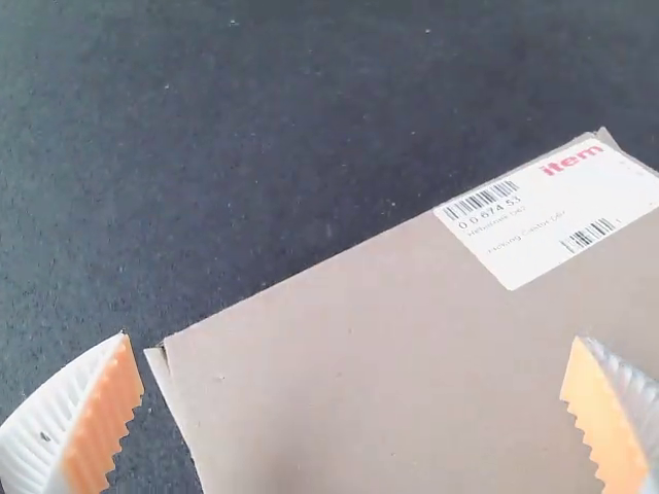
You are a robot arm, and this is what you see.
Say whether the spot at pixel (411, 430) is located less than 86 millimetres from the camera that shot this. No
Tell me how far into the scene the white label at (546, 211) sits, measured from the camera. Roughly 174 millimetres
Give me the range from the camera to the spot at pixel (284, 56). Roughly 312 millimetres
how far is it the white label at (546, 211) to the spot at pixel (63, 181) Roughly 258 millimetres
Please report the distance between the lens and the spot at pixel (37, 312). Roughly 259 millimetres
